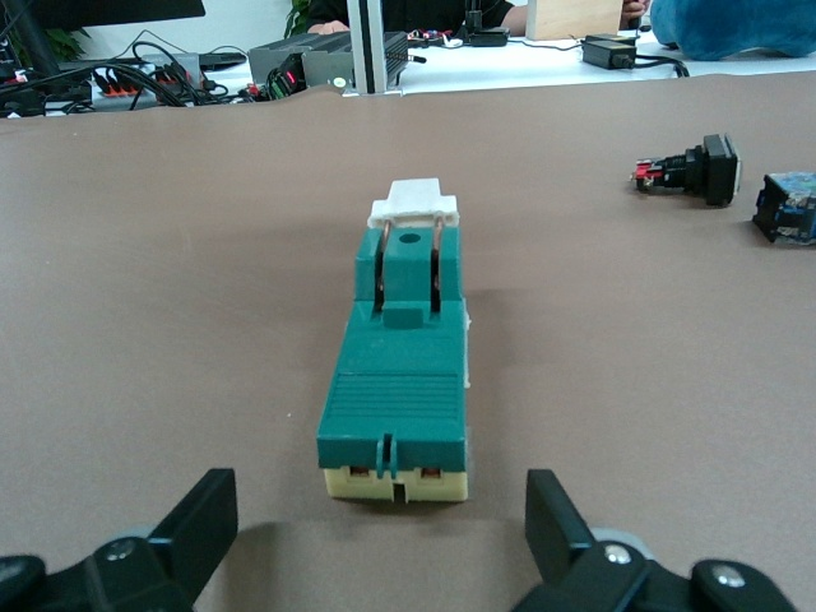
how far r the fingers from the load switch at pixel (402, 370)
I estimate 44 mm.
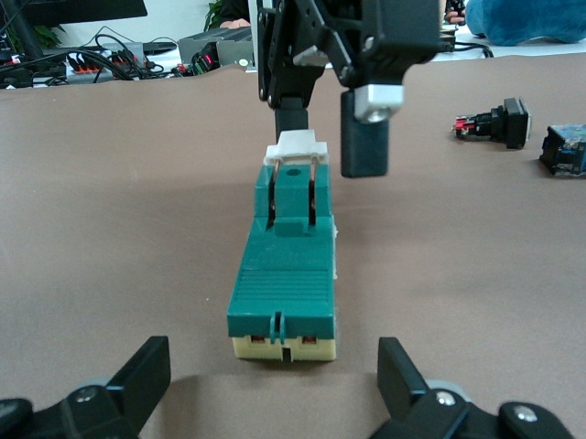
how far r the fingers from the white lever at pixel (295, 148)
I estimate 119 mm.
